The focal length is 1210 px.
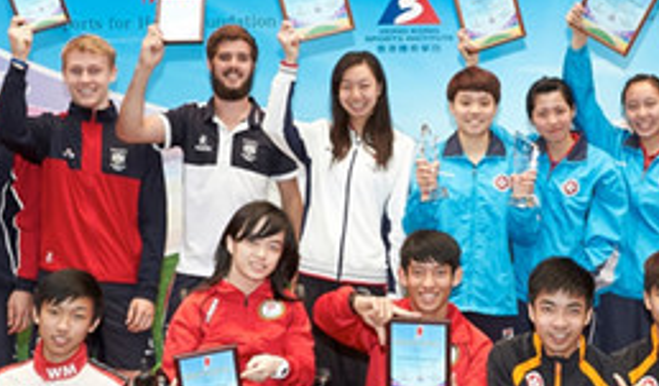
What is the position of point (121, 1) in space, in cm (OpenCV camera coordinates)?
(-97, -90, 595)

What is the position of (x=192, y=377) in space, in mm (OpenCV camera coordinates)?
(-365, 500, 3361)

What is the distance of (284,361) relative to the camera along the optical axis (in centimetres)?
355

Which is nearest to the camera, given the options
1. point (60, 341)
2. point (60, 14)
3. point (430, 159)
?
point (60, 341)

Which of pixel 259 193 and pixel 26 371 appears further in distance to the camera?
pixel 259 193

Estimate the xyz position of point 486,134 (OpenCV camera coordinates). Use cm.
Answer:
(55, -21, 425)

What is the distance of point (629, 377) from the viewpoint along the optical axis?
11.2 ft

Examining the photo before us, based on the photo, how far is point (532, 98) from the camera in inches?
167

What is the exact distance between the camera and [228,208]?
434 cm

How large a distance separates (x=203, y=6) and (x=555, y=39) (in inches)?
63.6

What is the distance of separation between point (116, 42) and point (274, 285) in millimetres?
2608

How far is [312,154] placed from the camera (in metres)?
4.45

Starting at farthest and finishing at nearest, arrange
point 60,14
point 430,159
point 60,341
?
point 60,14
point 430,159
point 60,341

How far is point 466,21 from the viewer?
502cm

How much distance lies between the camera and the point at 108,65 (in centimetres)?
445

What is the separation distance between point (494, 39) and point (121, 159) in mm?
1608

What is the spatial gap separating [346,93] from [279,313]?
39.1 inches

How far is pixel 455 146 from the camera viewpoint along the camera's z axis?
4.25m

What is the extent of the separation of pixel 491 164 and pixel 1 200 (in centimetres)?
177

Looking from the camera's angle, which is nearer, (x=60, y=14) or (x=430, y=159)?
(x=430, y=159)

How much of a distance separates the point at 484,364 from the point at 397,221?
0.84 metres

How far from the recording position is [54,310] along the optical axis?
3.58 metres

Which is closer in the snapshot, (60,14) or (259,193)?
(259,193)
